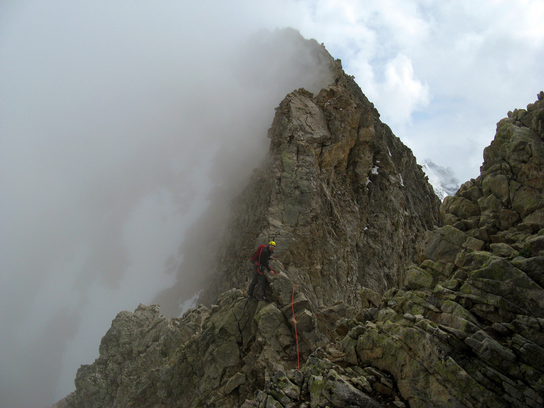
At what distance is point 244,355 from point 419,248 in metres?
10.3

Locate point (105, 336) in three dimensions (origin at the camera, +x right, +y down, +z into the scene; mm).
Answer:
(-16102, 12818, 31250)

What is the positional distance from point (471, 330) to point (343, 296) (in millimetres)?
18085

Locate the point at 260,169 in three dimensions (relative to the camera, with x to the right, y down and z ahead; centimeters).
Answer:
(-120, -375, 3509)

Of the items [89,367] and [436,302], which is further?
[89,367]

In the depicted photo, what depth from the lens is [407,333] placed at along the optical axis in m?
10.2

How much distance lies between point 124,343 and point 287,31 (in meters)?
55.7

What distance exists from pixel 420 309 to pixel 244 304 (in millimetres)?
10176

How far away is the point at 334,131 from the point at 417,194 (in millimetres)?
16491

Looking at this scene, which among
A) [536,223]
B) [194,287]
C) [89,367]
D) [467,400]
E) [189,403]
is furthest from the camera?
[194,287]

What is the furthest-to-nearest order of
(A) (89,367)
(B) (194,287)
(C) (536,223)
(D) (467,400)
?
1. (B) (194,287)
2. (A) (89,367)
3. (C) (536,223)
4. (D) (467,400)

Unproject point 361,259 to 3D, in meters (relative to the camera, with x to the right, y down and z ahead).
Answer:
(8.86, 5.48, 31.86)

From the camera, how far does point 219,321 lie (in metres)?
19.0

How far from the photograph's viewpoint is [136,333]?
29.7m

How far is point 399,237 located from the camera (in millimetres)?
34688

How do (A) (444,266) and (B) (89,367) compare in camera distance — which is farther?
(B) (89,367)

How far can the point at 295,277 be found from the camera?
22297 mm

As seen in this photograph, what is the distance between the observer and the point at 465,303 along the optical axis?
10180mm

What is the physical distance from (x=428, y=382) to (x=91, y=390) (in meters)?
30.0

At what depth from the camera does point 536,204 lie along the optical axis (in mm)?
11328

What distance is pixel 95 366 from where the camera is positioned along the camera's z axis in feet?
98.8

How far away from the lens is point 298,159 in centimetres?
2897

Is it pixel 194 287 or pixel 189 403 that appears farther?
pixel 194 287
